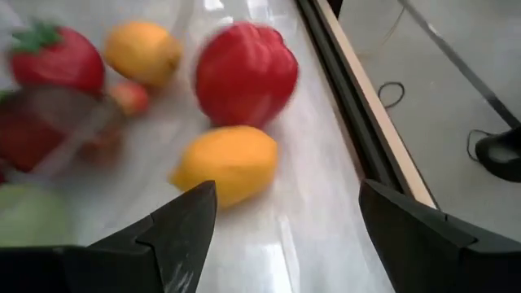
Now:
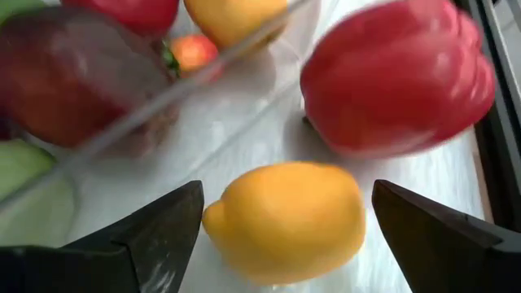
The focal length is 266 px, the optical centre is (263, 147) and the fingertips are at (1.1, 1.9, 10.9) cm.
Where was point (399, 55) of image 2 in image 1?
[231, 58]
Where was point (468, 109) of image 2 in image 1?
[281, 76]
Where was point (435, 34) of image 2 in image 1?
[245, 42]
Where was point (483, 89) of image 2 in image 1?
[288, 65]
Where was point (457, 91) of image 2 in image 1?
[266, 68]
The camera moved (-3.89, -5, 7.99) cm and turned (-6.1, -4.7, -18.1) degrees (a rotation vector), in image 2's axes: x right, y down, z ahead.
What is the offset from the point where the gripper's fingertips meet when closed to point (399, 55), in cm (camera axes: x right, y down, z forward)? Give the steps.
Match in image 1: (231, 58)
Lens distortion: small
With the camera's turn undone = (231, 58) rotated by (6.1, 4.7, 18.1) degrees = (287, 23)
Disparity in x = 287 - 399 = -112 px
Pixels from centre = 287 - 263 = 24 px
Depth = (focal length · move right - pixels from centre · move ahead) / disparity = (266 · (-3.89) - 24 · 7.99) / (-112) = (-1034.74 - 191.76) / (-112) = -1226.5 / (-112) = 11.0 cm
Right of the camera = (x - centre x) · depth / focal length = (399 - 263) · 11.0 / 266 = 5.6 cm
Down from the camera = (y - centre y) · depth / focal length = (55 - 147) · 11.0 / 266 = -3.8 cm
Offset = (right, down, depth) - fingertips = (5.6, -3.8, 11.0) - (1.1, 1.9, 10.9) = (4.5, -5.7, 0.1) cm
Between the fingers? no
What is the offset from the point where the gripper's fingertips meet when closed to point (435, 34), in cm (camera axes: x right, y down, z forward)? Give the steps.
Match in image 1: (245, 42)
Lens distortion: small
With the camera's turn undone = (245, 42) rotated by (6.1, 4.7, 18.1) degrees = (306, 11)
Disparity in x = 306 - 435 = -129 px
Pixels from centre = 306 - 263 = 43 px
Depth = (focal length · move right - pixels from centre · move ahead) / disparity = (266 · (-3.89) - 43 · 7.99) / (-129) = (-1034.74 - 343.57) / (-129) = -1378.31 / (-129) = 10.7 cm
Right of the camera ≈ 7.1 cm
Down from the camera ≈ -4.6 cm
Offset = (right, down, depth) - fingertips = (7.1, -4.6, 10.7) - (1.1, 1.9, 10.9) = (6.0, -6.5, -0.2) cm
Between the fingers? no
